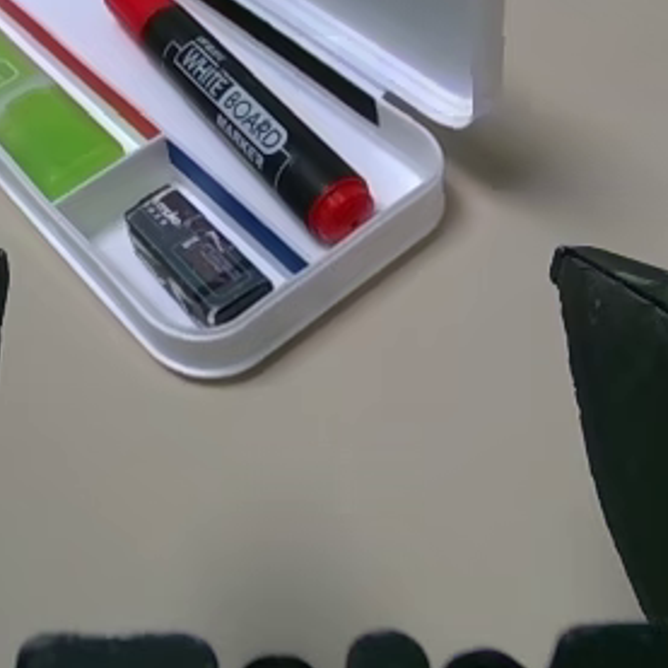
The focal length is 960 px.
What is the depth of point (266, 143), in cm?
23.5
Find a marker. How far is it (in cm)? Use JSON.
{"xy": [283, 150], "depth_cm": 23.2}
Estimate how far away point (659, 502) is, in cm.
9.2
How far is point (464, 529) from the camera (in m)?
0.18
